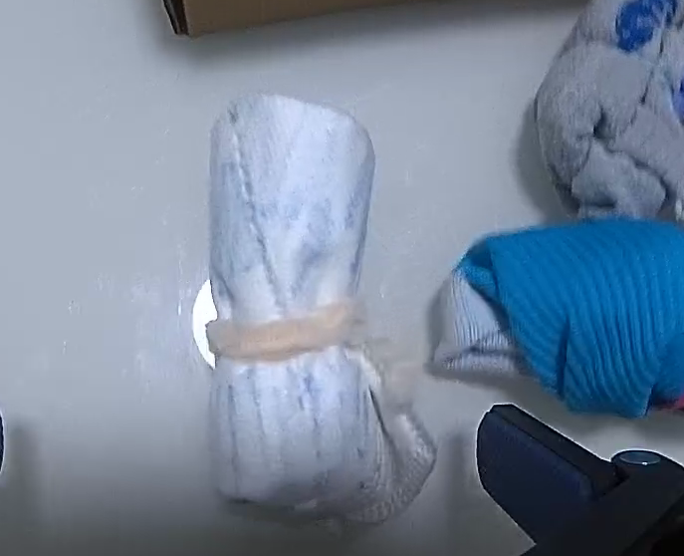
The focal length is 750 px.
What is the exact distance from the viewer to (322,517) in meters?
0.172

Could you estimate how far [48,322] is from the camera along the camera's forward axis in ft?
0.568

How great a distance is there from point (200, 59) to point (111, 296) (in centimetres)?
6.7

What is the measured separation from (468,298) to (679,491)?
9.4 cm

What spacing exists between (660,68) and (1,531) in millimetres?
210

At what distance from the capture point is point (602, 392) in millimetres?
168

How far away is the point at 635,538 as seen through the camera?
0.077 meters

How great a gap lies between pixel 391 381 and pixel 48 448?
8.5 cm

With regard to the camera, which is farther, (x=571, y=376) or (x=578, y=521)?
(x=571, y=376)

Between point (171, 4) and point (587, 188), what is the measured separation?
0.117m

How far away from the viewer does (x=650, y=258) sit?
166mm

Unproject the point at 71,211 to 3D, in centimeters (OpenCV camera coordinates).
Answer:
(-6.8, -1.6, 17.8)

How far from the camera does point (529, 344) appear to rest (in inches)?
6.75

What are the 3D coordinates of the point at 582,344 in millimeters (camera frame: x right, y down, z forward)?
(56, 16, 166)

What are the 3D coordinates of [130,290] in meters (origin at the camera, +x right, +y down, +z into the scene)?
(-0.051, 0.003, 0.177)

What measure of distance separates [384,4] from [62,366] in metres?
0.129

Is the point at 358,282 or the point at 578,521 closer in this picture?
the point at 578,521

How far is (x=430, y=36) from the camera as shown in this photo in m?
0.200

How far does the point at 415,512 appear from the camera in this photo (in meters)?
0.177

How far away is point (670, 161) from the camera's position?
184 millimetres

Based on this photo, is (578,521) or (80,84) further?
(80,84)
